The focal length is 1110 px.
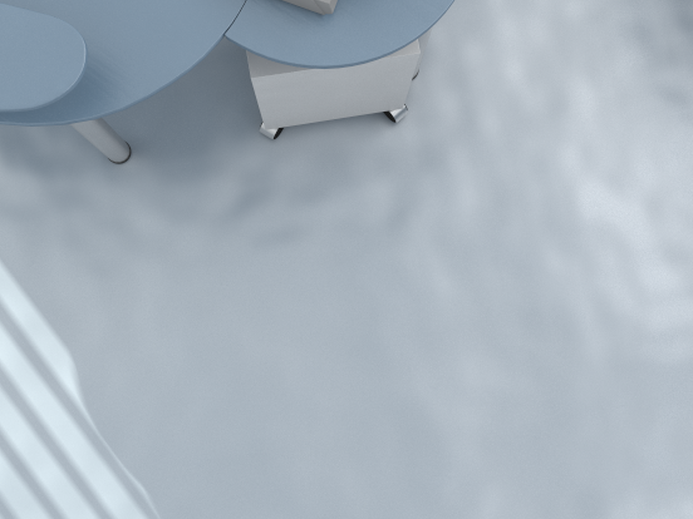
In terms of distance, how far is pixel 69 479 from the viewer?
9.13ft

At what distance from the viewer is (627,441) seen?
9.23ft

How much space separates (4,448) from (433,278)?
3.70ft

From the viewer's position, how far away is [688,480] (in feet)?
9.21

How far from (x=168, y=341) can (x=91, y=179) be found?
1.49ft

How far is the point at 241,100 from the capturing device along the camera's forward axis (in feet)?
9.40

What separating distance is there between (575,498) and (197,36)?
150cm

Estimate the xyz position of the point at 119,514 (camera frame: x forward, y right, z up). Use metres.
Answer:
(2.78, -0.55, -0.62)

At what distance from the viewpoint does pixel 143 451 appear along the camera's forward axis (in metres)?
2.79

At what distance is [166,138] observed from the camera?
2855 millimetres

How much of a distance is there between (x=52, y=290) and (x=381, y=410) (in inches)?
34.2

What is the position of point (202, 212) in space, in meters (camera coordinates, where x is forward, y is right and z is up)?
(2.84, -0.36, 0.12)

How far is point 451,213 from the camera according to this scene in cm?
285

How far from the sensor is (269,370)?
2.81 m

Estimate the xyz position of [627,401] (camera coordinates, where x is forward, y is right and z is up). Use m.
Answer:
(2.82, 0.72, -0.36)

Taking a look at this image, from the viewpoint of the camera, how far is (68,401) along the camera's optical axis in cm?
280

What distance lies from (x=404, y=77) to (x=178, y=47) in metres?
0.57

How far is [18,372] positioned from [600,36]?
171 centimetres
